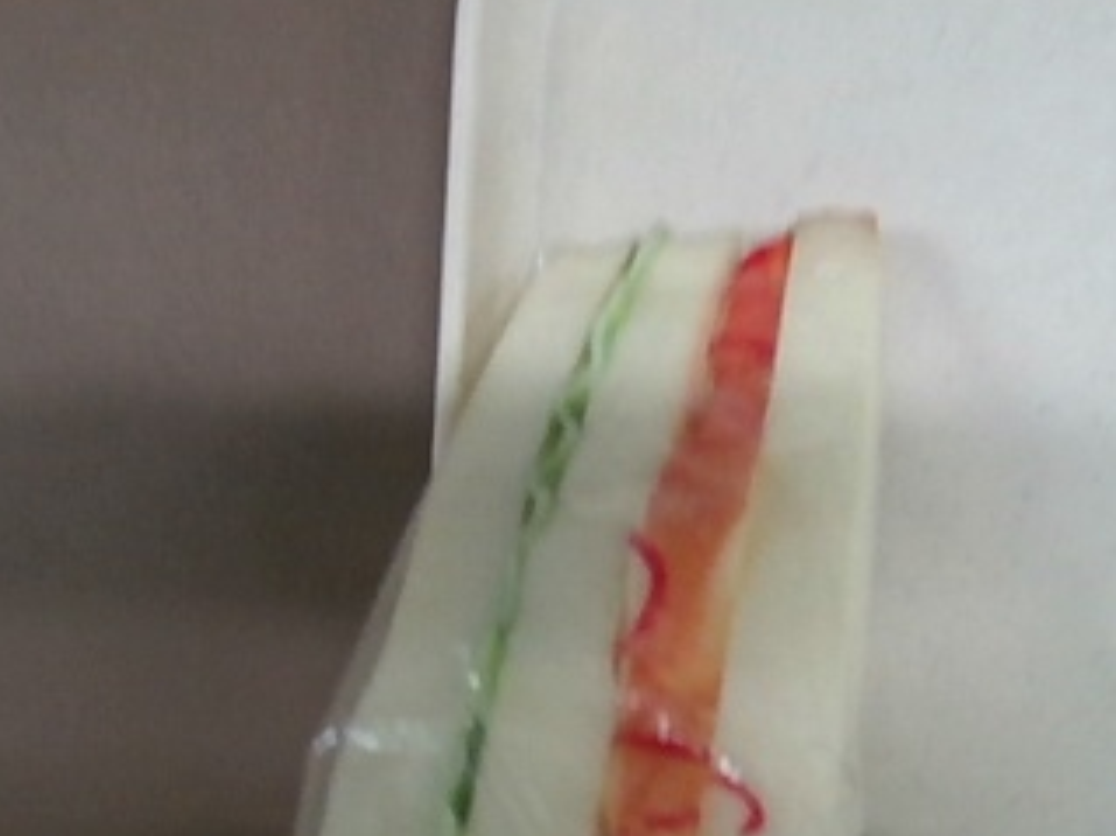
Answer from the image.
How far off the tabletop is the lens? Approx. 19.9 centimeters.
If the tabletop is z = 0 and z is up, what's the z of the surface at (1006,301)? Approx. 0.0 centimeters.
